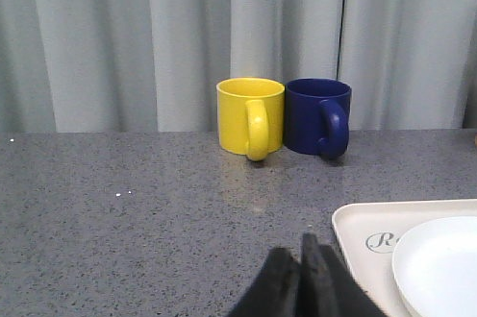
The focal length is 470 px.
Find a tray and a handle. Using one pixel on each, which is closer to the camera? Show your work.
Tray: at (367, 228), depth ≈ 47.1 cm
Handle: at (256, 146), depth ≈ 57.2 cm
Compare the depths: 47.1 < 57.2
Closer: tray
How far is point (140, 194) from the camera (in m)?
0.52
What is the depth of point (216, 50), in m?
0.66
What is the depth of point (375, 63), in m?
0.68
